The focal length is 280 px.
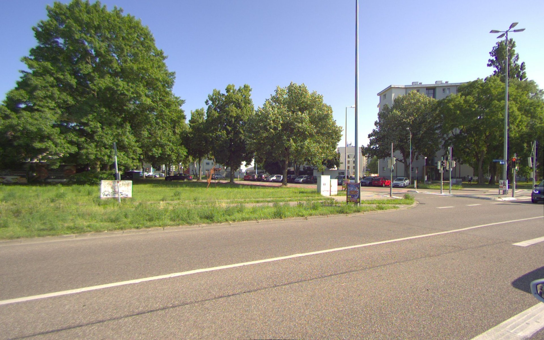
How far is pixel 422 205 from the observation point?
1458 cm

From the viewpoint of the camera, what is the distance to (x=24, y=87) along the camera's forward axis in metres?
27.5

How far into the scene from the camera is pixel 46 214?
8.17 metres

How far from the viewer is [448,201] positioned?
55.6 ft

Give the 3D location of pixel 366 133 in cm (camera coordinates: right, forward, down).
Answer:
(1990, 5984, -795)

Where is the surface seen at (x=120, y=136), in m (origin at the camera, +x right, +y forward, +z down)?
(-16.12, 29.28, -3.54)

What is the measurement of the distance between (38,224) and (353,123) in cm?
1206

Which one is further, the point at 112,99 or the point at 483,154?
the point at 483,154

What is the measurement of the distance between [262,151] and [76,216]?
2752 cm

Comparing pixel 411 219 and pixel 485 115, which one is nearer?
pixel 411 219

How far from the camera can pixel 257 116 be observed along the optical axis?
1132 inches

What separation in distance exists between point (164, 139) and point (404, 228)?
3292 centimetres

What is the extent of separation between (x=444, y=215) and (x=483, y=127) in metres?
46.1

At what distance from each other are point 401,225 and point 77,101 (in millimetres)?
36667

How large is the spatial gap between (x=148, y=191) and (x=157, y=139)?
19134 mm

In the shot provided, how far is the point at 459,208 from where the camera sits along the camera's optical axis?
12910 mm

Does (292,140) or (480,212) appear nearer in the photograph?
(480,212)

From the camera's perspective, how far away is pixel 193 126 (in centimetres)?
4046

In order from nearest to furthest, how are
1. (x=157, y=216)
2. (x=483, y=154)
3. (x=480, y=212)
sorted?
(x=157, y=216), (x=480, y=212), (x=483, y=154)

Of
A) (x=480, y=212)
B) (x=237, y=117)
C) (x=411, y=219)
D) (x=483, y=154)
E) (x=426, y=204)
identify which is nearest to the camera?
(x=411, y=219)

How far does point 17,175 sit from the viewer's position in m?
34.8

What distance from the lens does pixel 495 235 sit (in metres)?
7.03

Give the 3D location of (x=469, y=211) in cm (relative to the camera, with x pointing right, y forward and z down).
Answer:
(835, 1189, 161)
